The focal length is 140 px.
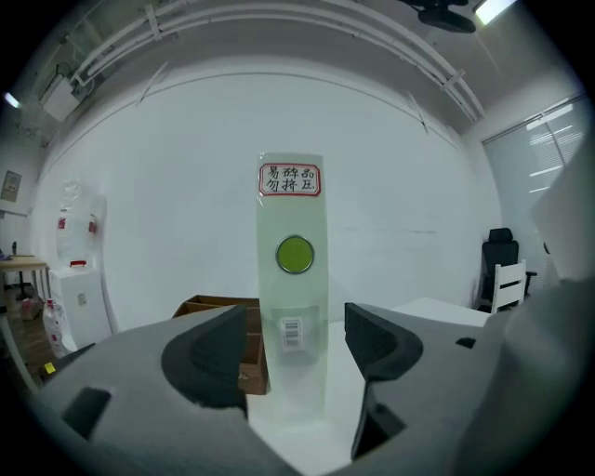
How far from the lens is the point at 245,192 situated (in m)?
0.55

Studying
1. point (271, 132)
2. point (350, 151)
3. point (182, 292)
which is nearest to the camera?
point (182, 292)

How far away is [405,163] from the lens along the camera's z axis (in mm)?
733

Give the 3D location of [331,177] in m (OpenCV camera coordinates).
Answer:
(0.157, -0.285, 0.626)

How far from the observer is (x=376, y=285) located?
24.95 inches

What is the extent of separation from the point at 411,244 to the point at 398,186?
0.35 metres

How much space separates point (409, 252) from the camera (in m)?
0.69

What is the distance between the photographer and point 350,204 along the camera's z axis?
2.082 feet

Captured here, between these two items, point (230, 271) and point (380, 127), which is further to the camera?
point (380, 127)

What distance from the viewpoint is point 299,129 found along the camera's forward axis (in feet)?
2.01

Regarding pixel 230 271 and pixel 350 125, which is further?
pixel 350 125

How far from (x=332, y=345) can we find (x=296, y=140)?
800 mm

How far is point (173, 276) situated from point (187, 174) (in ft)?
1.50

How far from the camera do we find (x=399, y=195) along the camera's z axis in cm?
69.9

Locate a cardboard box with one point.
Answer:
[253, 351]

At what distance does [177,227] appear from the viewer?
0.49m

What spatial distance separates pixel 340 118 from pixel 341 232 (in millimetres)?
688

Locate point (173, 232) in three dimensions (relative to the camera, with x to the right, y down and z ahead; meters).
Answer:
(-0.537, -0.018, 0.487)
